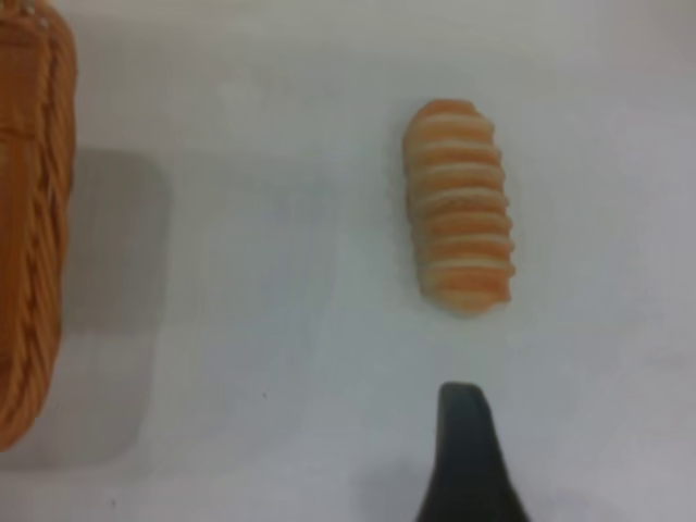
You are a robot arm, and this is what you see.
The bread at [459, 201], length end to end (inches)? 5.7 in
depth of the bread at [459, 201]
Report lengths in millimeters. 409 mm
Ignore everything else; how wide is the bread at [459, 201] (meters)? 0.063 m
